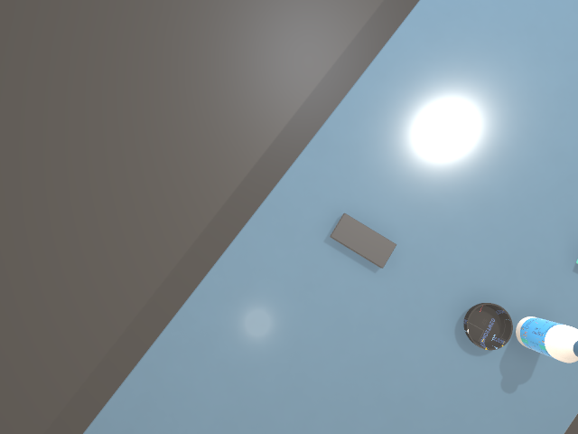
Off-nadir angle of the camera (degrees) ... 5
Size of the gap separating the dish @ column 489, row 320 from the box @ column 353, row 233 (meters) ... 0.183
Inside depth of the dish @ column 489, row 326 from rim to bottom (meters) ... 0.027
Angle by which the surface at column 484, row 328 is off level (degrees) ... 0
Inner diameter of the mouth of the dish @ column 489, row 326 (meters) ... 0.082
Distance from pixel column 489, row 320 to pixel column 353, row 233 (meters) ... 0.319
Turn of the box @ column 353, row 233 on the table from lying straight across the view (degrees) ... 31
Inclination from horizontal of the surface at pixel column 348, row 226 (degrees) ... 0
